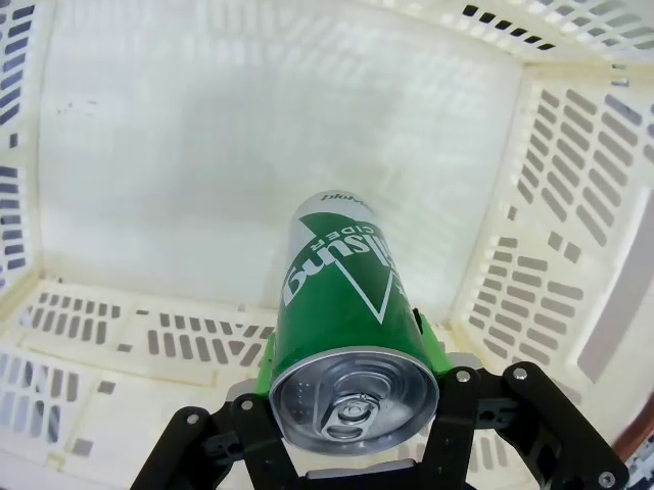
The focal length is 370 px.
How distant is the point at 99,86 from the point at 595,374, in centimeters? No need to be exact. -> 35 cm
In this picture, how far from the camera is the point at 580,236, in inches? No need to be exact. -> 7 in
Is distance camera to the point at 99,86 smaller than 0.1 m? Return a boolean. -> false
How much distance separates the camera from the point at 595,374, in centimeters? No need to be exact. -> 15 cm
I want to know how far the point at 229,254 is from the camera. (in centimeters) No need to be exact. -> 26 cm
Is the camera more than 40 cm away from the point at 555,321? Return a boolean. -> false
